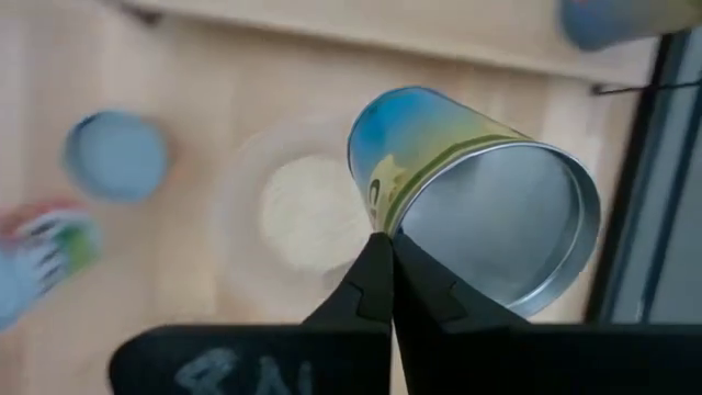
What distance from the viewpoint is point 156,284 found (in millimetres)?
289

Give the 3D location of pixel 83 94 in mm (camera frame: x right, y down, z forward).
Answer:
(-194, -73, 257)

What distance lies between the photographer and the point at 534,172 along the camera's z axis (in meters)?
0.121

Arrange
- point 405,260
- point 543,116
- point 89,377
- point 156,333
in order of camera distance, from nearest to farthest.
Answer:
point 156,333 < point 405,260 < point 89,377 < point 543,116

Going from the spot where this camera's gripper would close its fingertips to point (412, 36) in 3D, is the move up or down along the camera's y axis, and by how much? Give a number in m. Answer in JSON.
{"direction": "up", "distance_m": 0.133}

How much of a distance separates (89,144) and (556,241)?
0.276 meters

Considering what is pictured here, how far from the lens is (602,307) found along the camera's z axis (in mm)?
378

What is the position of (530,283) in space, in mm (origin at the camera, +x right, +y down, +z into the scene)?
(67, 33, 133)

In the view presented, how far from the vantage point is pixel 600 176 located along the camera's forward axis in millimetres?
367

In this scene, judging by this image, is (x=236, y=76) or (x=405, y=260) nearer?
(x=405, y=260)

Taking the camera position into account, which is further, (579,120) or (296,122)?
(579,120)

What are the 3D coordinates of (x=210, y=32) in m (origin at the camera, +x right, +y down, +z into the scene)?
(-0.107, -0.124, 0.269)

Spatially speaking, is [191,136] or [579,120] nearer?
[191,136]

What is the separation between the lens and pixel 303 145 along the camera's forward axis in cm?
29.6

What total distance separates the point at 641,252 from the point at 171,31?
489 mm

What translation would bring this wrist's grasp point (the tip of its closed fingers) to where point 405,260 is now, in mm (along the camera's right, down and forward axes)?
(3, -3, -20)

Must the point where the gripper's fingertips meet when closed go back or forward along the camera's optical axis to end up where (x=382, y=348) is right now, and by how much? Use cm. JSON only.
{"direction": "back", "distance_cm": 7.4}

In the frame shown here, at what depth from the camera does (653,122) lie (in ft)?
1.136

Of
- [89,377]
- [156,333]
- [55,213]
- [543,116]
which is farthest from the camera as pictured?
[543,116]

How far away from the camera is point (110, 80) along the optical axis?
26.0 centimetres

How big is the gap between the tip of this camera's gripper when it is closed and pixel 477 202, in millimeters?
41

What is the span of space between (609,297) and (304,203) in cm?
33.8

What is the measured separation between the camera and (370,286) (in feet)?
0.241

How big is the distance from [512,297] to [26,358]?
0.355 metres

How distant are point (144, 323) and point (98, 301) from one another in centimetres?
3.9

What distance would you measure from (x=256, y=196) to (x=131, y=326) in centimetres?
14.9

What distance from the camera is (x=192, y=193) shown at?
284 mm
